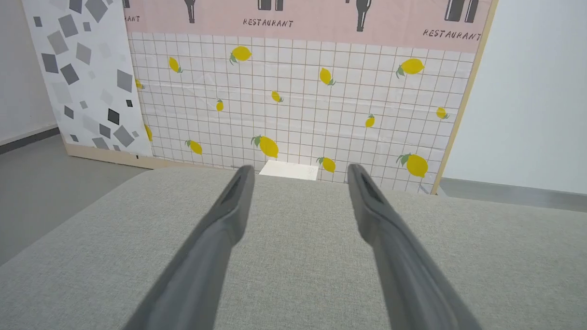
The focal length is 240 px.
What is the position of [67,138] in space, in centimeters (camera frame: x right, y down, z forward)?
(-103.2, -12.2, 104.8)

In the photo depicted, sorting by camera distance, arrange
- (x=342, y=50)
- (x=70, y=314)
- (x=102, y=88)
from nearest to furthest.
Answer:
1. (x=70, y=314)
2. (x=342, y=50)
3. (x=102, y=88)

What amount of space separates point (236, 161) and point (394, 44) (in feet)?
2.215

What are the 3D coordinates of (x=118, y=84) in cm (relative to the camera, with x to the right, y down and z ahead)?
(-66.7, -30.6, 87.8)

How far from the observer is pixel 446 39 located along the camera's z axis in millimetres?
651

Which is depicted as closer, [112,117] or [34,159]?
[112,117]

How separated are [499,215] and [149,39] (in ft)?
3.421

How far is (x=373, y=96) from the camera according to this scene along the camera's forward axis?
75.1 centimetres

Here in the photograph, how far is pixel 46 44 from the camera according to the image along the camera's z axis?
0.847 meters

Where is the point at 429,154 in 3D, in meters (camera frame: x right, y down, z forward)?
(0.453, -0.037, 0.795)

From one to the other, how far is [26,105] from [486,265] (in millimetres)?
1881

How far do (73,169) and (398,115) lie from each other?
1.340 meters

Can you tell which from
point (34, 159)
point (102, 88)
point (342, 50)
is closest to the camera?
point (342, 50)

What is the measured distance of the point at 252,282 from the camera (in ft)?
0.793

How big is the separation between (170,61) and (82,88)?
0.432 meters

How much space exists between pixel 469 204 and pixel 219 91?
77.5 cm

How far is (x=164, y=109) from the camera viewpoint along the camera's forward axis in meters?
0.897

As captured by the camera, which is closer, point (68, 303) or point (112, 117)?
point (68, 303)

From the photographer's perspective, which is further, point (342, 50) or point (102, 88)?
point (102, 88)

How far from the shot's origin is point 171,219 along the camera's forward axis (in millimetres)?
323

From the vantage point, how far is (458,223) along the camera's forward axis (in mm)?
342

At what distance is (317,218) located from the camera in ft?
1.090

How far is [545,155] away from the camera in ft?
2.939
